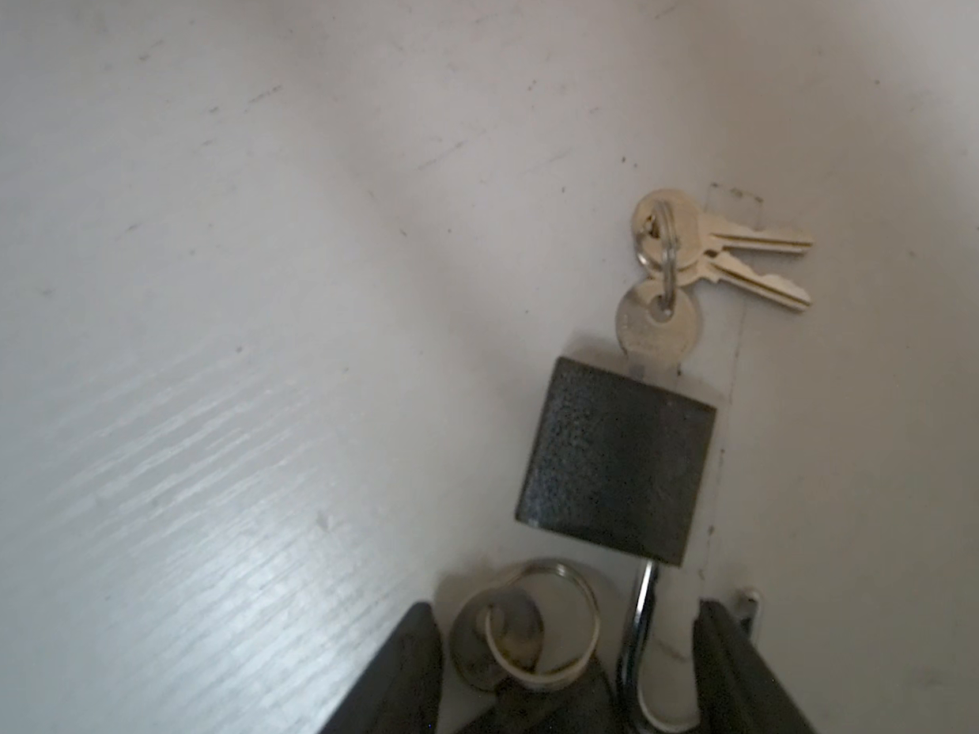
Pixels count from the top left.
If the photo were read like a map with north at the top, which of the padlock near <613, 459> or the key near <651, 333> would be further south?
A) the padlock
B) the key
A)
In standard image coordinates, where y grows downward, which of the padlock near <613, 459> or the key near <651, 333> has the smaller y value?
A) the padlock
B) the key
B)
